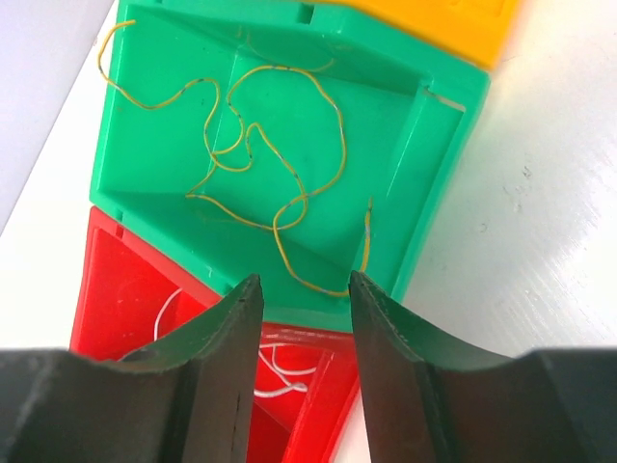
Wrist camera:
The lateral shift required before the jaws line up with the yellow bin seen at (485, 23) is 70 millimetres to the right.
The photo places the yellow bin seen at (485, 23) at a depth of 146 millimetres.
